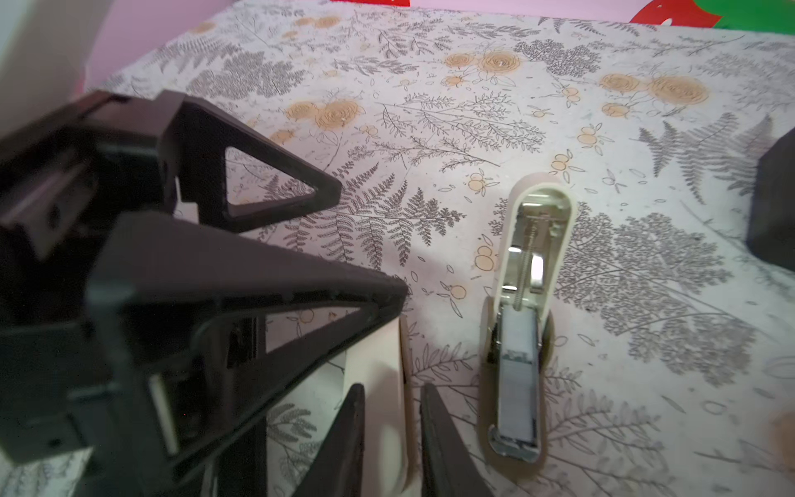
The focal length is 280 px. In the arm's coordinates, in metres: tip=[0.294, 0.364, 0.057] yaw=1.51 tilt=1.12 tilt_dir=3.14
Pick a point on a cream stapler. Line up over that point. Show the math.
Cream stapler: pixel (523, 276)
Spot straight below the gripper: (391, 403)
Offset right in the image ≈ 0.058 m
Offset up in the image ≈ 0.045 m
Image right, in the arm's axes = (cos(yaw), sin(yaw)) = (cos(1.51), sin(1.51)) = (0.061, 0.998)
Image up, in the arm's axes = (-sin(yaw), cos(yaw)) = (-0.998, 0.061)
Move = offset right × image right + offset up × image up = 0.058 × (0.061, 0.998) + 0.045 × (-0.998, 0.061) = (-0.041, 0.061) m
New position = tip + move = (0.294, 0.364) + (-0.041, 0.061) = (0.253, 0.425) m
Distance to move = √((-0.041)² + 0.061²) = 0.073 m
Lined up before the move (within 0.02 m)? 0.073 ≥ 0.02, so no
